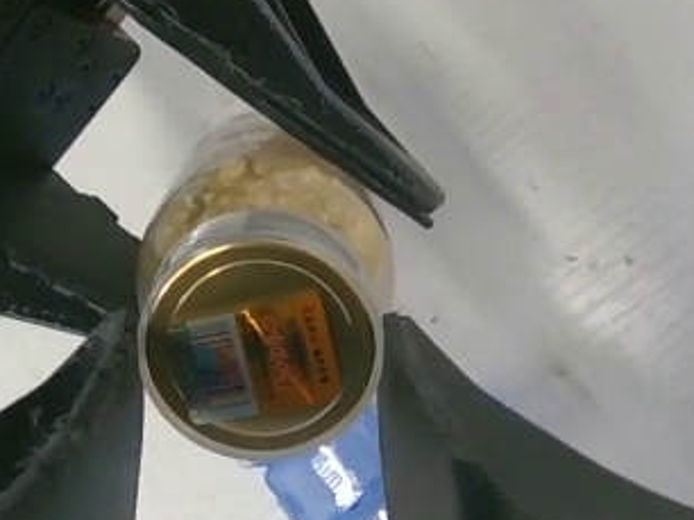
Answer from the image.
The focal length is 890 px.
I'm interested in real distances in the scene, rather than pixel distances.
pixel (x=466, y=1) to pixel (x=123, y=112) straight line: 14 cm
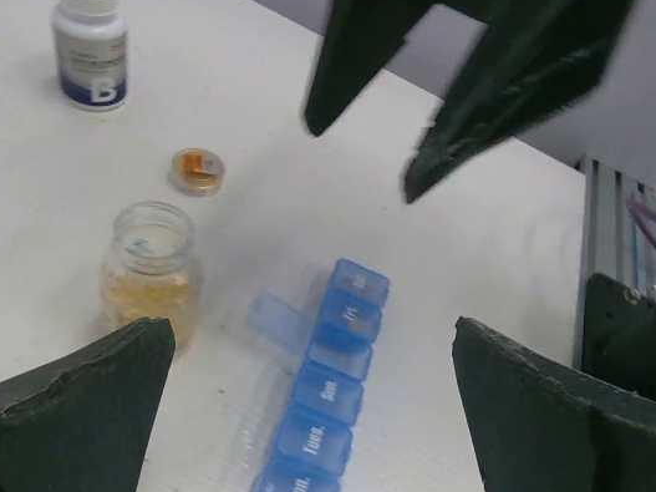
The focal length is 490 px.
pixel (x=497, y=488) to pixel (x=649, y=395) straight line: 29 cm
